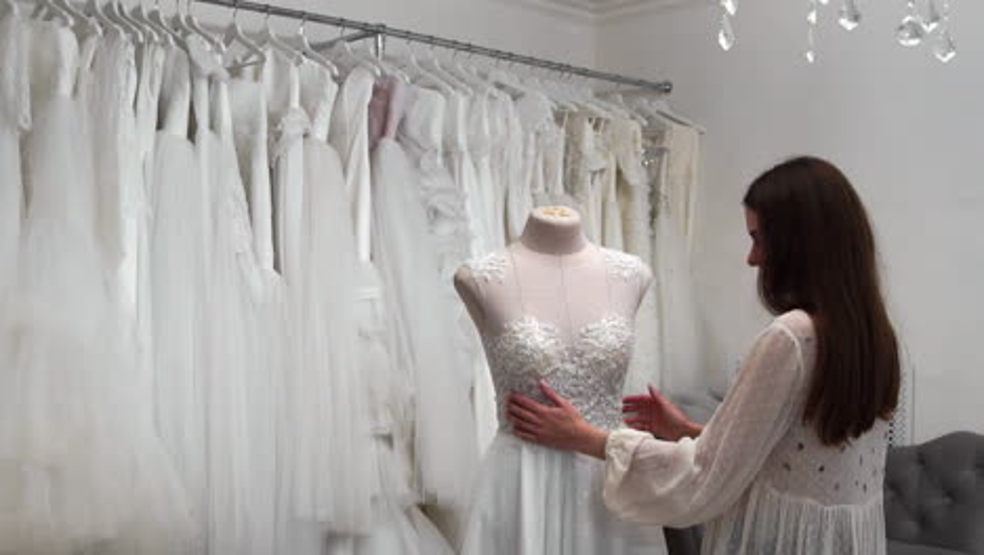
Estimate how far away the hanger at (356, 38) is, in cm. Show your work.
Endpoints: (377, 24), (377, 77)
Physical size ≈ 14.8 cm
Size in the image = 77 - 24 = 53 px
Focal length ≈ 960 px
Depth = focal length · physical size / size in the image = 960 · 14.8 / 53 = 268.1 cm
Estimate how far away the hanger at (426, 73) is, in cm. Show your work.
Endpoints: (407, 44), (452, 95)
Physical size ≈ 20.4 cm
Size in the image = √((452 - 407)² + (95 - 44)²) = 68 px
Depth = focal length · physical size / size in the image = 960 · 20.4 / 68 = 288.0 cm
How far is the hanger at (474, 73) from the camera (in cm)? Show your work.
Endpoints: (449, 48), (496, 99)
Physical size ≈ 21.3 cm
Size in the image = √((496 - 449)² + (99 - 48)²) = 69 px
Depth = focal length · physical size / size in the image = 960 · 21.3 / 69 = 296.3 cm
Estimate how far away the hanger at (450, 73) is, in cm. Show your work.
Endpoints: (427, 35), (471, 93)
Physical size ≈ 22.2 cm
Size in the image = √((471 - 427)² + (93 - 35)²) = 73 px
Depth = focal length · physical size / size in the image = 960 · 22.2 / 73 = 291.9 cm
